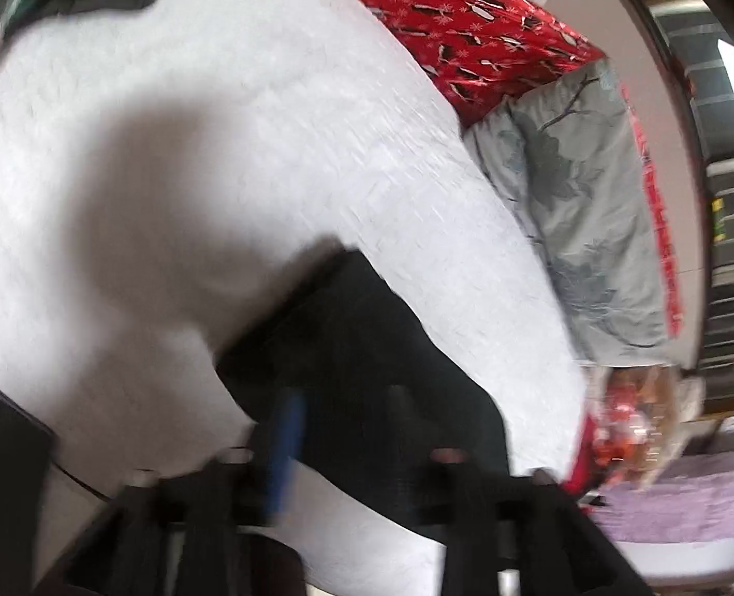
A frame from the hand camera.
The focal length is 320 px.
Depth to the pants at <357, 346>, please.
22.1 centimeters
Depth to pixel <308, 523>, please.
19.4 centimeters
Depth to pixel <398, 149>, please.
30.3 centimeters
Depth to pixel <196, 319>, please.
16.5 centimeters
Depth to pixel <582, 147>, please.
34.2 centimeters
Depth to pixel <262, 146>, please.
20.3 centimeters
